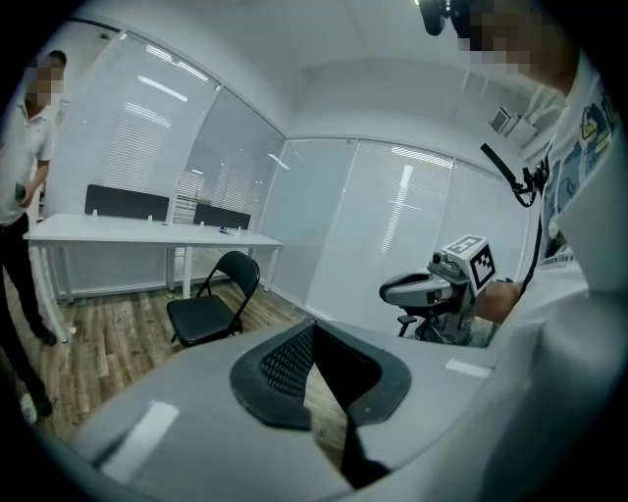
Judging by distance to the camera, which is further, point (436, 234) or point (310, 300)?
point (310, 300)

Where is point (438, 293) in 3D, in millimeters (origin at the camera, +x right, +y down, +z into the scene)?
(188, 65, 175)

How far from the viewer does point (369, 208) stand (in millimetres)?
1590

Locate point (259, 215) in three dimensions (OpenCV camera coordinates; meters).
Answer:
(-0.838, -0.556, 2.237)

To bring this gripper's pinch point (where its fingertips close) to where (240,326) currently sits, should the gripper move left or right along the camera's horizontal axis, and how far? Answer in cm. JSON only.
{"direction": "left", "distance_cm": 44.4}

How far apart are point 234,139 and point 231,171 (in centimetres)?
39.9

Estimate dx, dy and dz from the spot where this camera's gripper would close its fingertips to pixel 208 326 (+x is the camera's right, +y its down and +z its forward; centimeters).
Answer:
(-60.3, 39.1, 57.6)

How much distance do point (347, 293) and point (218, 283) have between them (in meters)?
1.719

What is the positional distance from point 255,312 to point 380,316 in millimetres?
1432

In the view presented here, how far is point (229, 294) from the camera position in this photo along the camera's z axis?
167.4cm

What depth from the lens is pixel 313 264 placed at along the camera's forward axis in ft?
6.160

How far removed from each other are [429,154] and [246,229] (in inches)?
102.90

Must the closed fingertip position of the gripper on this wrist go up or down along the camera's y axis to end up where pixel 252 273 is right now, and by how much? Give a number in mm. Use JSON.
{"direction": "down", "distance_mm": 87}

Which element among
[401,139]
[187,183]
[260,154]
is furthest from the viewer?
[260,154]

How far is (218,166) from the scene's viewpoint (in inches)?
55.60

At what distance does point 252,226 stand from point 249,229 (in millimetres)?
70

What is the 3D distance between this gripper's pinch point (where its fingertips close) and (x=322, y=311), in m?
1.874

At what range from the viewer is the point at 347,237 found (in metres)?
1.696

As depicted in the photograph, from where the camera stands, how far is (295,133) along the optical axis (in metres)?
2.000

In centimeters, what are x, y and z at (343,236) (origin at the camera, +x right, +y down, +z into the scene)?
(37.8, -15.7, 171.7)

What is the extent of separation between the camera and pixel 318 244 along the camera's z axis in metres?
1.850

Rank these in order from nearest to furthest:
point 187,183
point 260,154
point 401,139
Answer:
1. point 187,183
2. point 401,139
3. point 260,154

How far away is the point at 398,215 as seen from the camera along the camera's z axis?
1456 millimetres

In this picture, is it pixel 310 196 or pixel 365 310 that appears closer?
pixel 365 310

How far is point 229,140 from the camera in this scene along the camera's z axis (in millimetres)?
1387

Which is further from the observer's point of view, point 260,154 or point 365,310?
point 260,154

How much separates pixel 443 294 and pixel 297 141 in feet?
8.464
